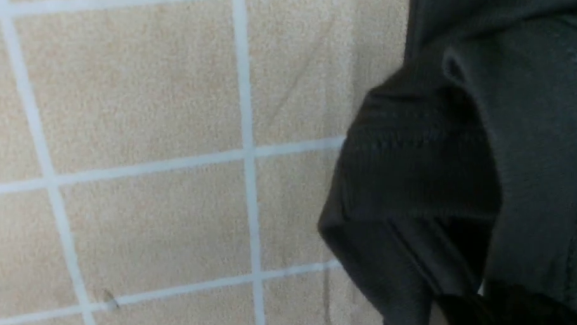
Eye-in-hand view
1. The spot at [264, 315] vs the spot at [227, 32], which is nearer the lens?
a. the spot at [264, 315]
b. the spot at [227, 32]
b. the spot at [227, 32]
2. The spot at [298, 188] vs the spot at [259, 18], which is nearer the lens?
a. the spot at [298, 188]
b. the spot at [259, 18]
b. the spot at [259, 18]
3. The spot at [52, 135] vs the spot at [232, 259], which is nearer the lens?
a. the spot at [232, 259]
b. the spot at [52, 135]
b. the spot at [52, 135]
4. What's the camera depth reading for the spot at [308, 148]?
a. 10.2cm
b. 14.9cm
b. 14.9cm
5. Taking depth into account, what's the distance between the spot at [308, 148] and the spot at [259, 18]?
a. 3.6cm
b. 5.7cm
a. 3.6cm
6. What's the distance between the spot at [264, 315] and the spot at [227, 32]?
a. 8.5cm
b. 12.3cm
a. 8.5cm
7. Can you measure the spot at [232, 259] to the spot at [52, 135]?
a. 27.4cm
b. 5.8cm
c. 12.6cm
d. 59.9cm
b. 5.8cm
